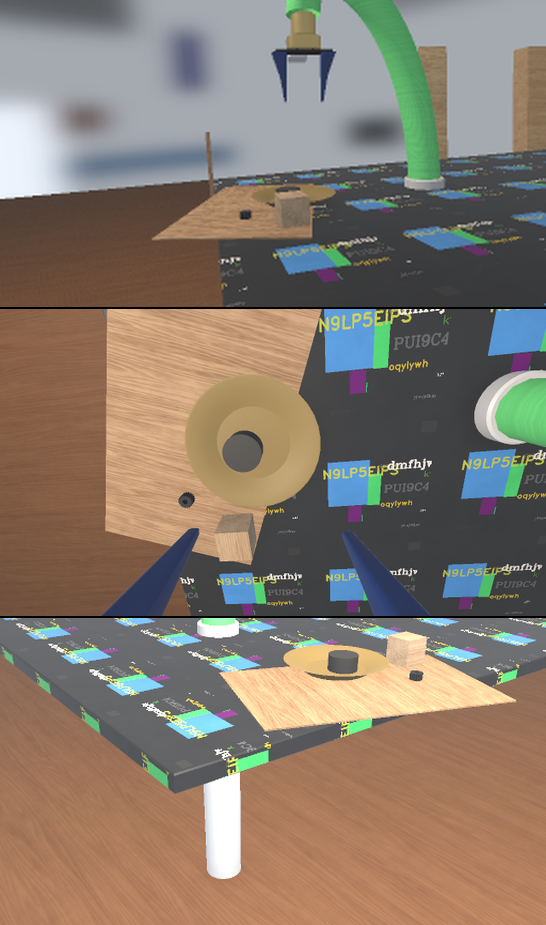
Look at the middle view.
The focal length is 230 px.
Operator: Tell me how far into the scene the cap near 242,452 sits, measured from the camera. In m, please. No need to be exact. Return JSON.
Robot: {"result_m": 0.30}
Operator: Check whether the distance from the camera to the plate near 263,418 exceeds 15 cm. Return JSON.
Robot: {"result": true}
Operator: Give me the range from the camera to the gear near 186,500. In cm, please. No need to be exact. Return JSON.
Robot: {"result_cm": 36}
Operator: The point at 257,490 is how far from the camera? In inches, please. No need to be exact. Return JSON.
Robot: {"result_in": 13}
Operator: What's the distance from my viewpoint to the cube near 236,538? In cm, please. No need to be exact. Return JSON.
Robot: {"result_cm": 33}
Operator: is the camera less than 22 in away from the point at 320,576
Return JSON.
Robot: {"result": true}
